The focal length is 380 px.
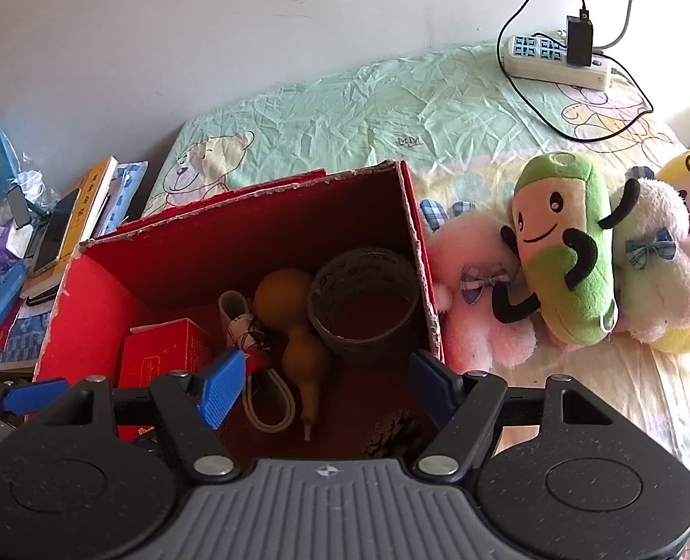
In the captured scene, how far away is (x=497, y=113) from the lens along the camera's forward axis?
428 mm

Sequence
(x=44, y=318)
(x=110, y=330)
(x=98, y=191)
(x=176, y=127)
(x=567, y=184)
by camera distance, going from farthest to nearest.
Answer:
(x=176, y=127) > (x=98, y=191) > (x=44, y=318) > (x=110, y=330) > (x=567, y=184)

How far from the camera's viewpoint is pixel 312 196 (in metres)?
0.255

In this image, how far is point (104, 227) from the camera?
52.2cm

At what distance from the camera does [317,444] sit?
0.269 metres

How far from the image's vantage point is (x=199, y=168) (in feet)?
1.710

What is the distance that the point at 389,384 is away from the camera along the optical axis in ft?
0.917

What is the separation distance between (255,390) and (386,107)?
0.403 meters

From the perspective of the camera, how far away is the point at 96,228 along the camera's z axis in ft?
1.723

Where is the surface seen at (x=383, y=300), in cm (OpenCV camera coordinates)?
(3.3, 1.8, 32.8)

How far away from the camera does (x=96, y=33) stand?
0.452 metres

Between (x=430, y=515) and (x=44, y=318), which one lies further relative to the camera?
(x=44, y=318)

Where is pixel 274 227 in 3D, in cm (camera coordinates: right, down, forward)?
(-5.3, -3.9, 28.1)

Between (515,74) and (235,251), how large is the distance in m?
0.460

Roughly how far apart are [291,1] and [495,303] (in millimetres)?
527

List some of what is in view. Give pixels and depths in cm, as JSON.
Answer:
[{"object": "pine cone", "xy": [392, 436], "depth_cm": 21.7}, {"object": "power strip", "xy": [559, 61], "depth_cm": 41.1}, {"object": "gourd", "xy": [300, 333], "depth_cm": 29.4}]

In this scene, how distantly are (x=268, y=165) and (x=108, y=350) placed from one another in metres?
0.305

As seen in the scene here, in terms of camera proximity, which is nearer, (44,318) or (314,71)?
(44,318)
